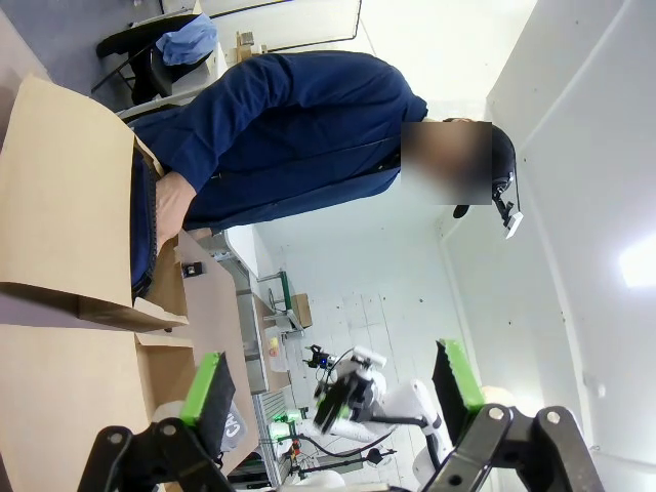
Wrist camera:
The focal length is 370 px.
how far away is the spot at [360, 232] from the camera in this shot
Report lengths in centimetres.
382.4 cm.
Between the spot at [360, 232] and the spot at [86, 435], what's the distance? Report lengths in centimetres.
363.2 cm
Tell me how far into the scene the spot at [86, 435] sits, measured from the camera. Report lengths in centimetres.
Close to 25.2 cm.
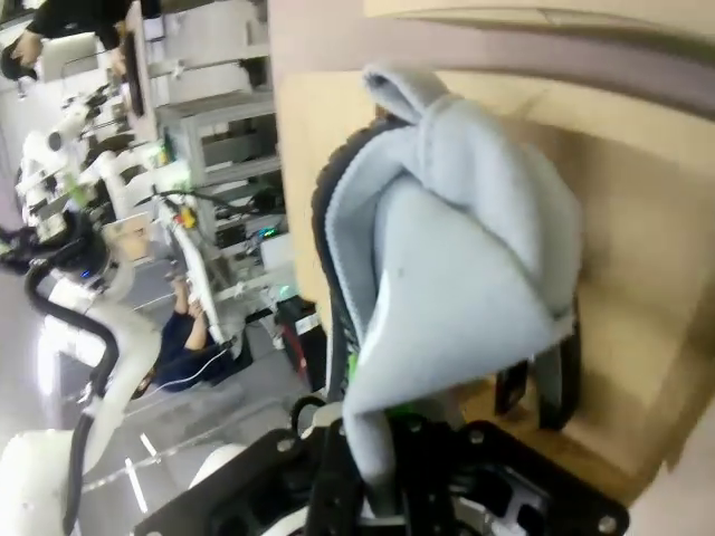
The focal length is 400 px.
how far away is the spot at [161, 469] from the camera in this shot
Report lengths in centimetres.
276.4 cm.
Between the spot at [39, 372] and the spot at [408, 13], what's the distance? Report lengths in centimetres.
446.9 cm
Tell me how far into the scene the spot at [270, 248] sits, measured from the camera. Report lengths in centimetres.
Close to 199.1 cm.
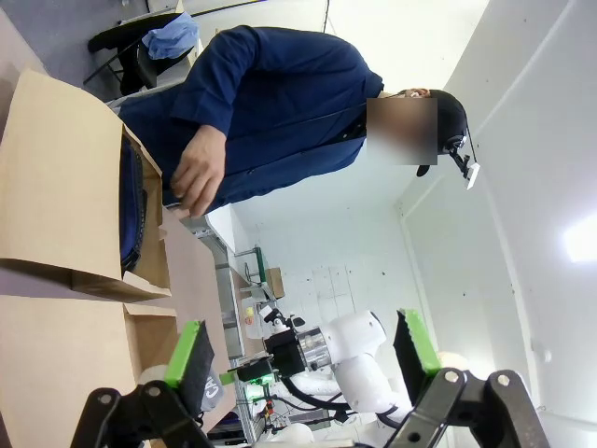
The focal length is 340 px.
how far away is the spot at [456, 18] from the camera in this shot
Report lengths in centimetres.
202.4 cm.
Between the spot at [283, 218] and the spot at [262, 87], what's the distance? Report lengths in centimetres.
321.4 cm
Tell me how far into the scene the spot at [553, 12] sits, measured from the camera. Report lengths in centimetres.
Close to 128.6 cm.
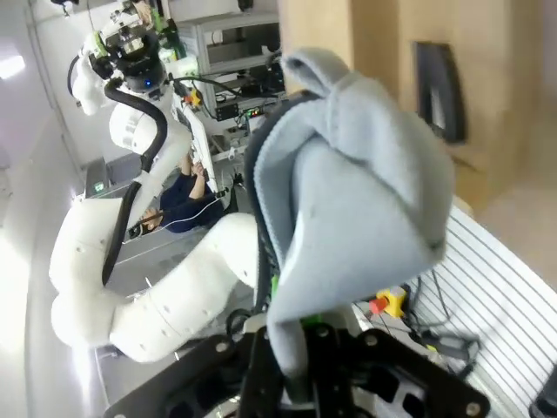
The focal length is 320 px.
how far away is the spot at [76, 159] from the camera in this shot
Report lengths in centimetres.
476.4 cm.
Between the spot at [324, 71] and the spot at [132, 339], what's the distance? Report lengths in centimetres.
50.1 cm
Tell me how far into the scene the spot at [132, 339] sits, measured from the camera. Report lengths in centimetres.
Close to 44.7 cm.
